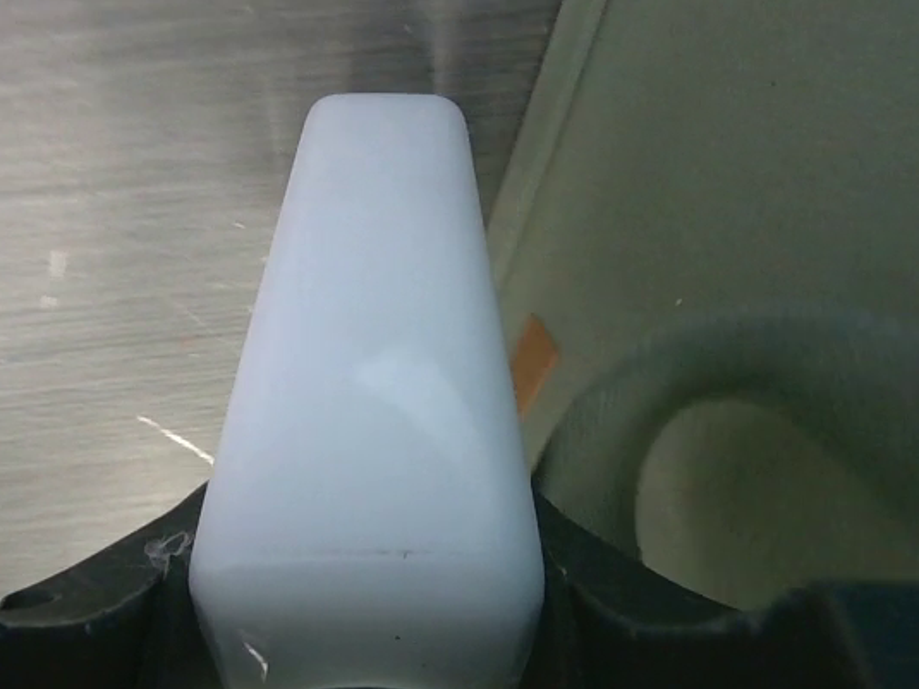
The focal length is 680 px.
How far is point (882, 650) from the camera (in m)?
0.033
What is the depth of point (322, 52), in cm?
21.8
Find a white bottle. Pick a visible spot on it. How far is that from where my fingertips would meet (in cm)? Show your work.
Where the fingertips would meet: pixel (369, 474), depth ≈ 14.9 cm
White bottle: pixel (366, 550), depth ≈ 8.3 cm
Forward = object depth - fingertip depth = 8.3 - 14.9 = -6.6 cm
Right of the fingertips ≈ 0.1 cm
Down from the fingertips ≈ 0.2 cm
Total distance = sqrt(forward^2 + right^2 + down^2) = sqrt((-6.6)^2 + 0.1^2 + 0.2^2) = 6.6 cm
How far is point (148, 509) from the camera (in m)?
0.330
